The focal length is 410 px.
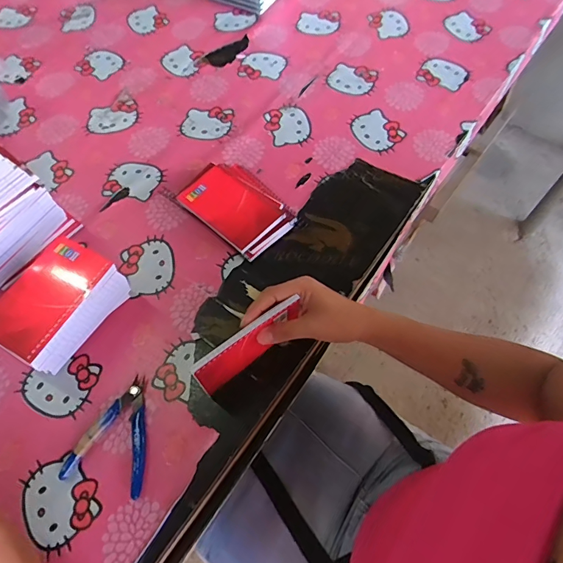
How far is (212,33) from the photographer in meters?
0.795

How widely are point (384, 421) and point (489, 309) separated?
1.122 metres

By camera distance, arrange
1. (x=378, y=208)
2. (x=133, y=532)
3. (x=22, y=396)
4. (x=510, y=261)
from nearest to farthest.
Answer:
(x=133, y=532)
(x=22, y=396)
(x=378, y=208)
(x=510, y=261)

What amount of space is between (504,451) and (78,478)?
0.415m

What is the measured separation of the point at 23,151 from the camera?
0.668m

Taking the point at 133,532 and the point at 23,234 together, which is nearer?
the point at 133,532

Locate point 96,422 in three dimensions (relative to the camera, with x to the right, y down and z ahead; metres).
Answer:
(-0.207, 0.158, 0.465)

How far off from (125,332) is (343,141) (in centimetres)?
43.5

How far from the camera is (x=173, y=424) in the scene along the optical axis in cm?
46.5

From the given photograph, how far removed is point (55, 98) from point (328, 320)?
0.644 m

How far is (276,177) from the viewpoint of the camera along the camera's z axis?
62.2cm

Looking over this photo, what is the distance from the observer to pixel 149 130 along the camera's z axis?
2.235 feet

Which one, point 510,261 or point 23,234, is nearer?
point 23,234

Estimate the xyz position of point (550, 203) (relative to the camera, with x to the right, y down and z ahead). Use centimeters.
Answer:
(105.8, -30.8, 162.8)

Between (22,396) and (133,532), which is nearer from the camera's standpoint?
(133,532)

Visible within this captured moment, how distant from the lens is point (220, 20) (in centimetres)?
80.5

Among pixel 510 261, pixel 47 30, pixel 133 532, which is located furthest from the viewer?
pixel 510 261

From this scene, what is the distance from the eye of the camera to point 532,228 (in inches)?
68.09

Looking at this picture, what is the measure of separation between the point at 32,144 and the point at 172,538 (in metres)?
0.622

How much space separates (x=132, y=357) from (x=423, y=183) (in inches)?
18.73

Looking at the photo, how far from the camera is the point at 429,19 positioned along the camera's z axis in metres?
0.819

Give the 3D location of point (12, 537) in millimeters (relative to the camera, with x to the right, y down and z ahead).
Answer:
(-233, 222, 358)

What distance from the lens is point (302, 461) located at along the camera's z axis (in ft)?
2.024
